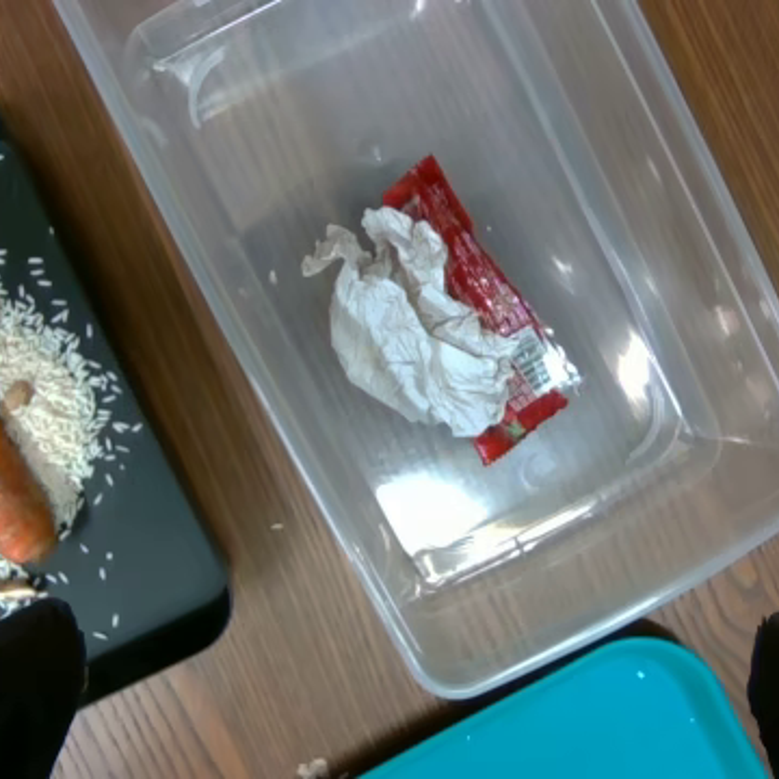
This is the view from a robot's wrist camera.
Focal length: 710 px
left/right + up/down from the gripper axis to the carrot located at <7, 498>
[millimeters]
186 to the left / 110 down
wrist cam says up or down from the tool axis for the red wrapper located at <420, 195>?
up
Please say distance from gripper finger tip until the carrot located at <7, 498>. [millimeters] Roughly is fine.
287
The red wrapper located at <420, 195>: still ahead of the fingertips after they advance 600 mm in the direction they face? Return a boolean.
False
